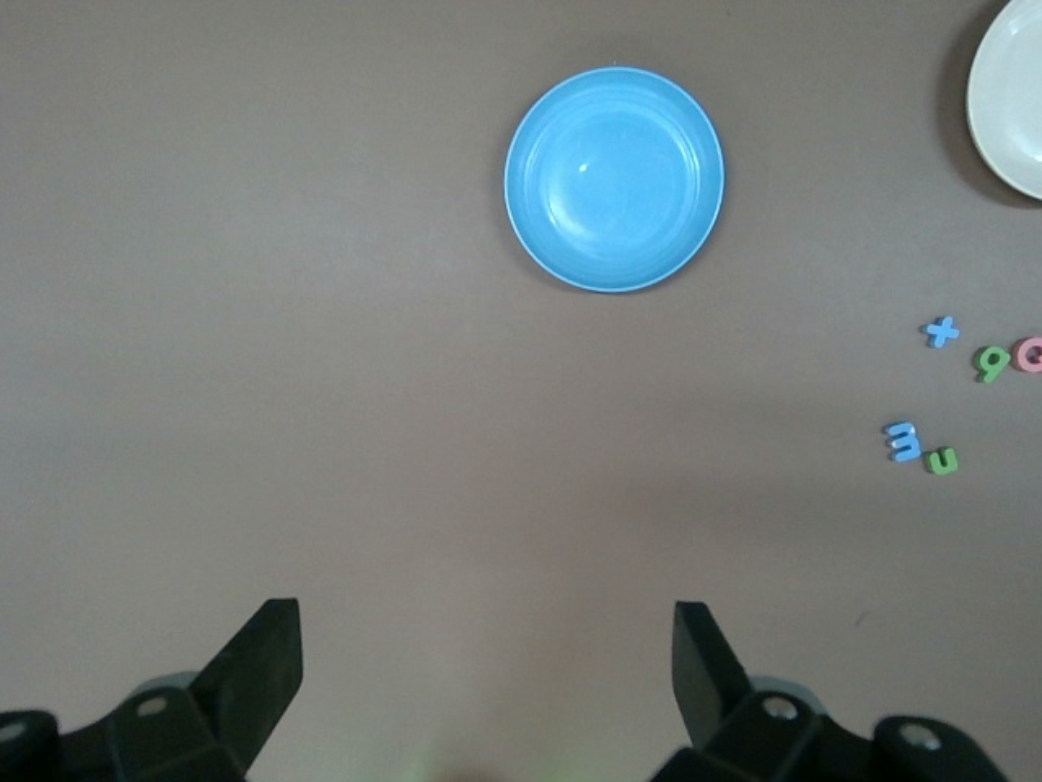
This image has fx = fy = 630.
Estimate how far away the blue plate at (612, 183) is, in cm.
56.2
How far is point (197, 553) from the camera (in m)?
0.686
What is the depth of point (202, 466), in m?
0.671
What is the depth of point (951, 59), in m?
0.564
